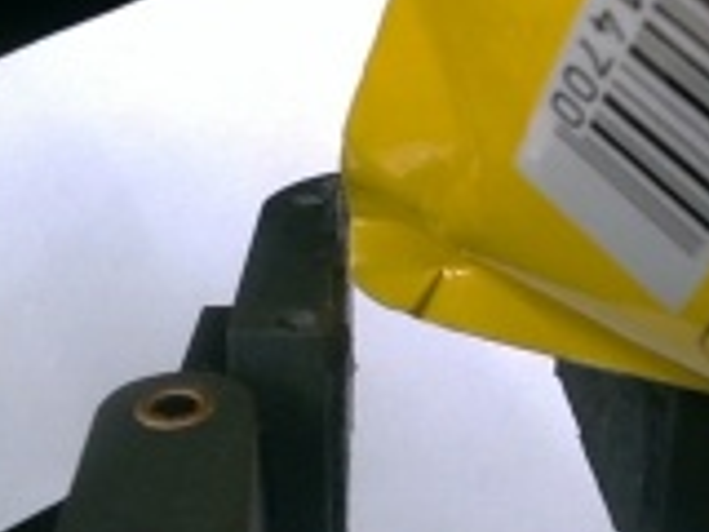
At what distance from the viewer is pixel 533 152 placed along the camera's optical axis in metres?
0.07

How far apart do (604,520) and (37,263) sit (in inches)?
7.70

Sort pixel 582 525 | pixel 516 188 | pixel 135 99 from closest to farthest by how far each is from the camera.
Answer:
pixel 516 188 → pixel 582 525 → pixel 135 99

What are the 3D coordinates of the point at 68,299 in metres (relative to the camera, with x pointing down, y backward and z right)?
(0.010, -0.305, -0.089)

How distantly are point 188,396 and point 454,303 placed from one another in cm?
2.2

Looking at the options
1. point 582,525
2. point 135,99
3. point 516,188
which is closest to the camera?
point 516,188

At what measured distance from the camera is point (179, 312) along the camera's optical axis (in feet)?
0.96

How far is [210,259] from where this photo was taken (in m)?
0.30

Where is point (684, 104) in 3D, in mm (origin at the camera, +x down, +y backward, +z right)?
(-10, -56, 20)

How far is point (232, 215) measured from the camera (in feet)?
1.03

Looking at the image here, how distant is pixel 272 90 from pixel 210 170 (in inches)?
1.71

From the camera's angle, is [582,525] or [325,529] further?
[582,525]

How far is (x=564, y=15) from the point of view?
6.1 centimetres

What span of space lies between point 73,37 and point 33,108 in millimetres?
43

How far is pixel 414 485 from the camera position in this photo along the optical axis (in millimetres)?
242

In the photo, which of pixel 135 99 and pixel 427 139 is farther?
pixel 135 99

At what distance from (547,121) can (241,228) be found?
9.88 inches

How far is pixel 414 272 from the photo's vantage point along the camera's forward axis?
0.264ft

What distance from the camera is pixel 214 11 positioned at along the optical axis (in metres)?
0.40

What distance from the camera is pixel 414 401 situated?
257mm

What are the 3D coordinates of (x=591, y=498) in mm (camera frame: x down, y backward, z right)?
(55, -230, 56)

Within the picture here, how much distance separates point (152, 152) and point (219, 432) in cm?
28.5
